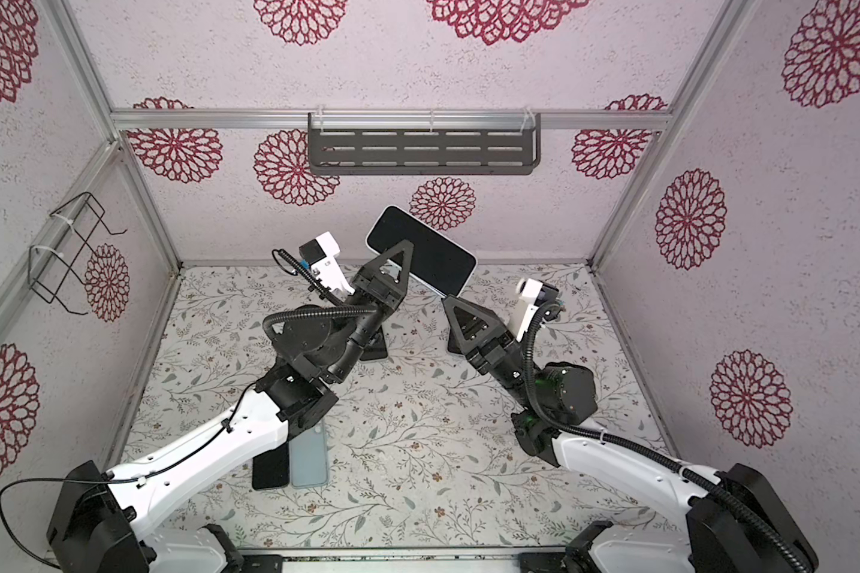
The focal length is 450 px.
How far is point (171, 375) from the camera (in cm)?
101.4
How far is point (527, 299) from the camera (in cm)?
58.8
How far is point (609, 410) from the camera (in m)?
0.962
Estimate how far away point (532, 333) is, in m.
0.501
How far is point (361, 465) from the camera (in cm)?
88.6
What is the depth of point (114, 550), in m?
0.390
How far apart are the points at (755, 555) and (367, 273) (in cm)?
47.6
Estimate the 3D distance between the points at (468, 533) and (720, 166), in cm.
84.0
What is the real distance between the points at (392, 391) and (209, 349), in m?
0.443
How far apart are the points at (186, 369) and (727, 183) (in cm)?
117.6
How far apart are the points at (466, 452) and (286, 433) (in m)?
0.507
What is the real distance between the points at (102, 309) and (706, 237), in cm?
125.6
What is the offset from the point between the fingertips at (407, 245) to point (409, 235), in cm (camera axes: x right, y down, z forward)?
0.4, -1.4, 0.3
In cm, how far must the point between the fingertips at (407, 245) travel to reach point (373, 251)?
5.0
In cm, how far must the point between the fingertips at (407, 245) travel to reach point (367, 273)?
9.1
